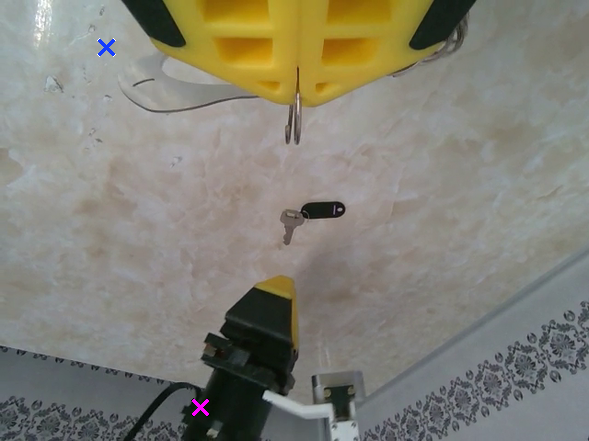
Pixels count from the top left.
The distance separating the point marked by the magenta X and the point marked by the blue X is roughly two hundred eighty-nine millimetres.
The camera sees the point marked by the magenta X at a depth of two hundred sixty-nine millimetres.
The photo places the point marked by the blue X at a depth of two hundred eighty-four millimetres.
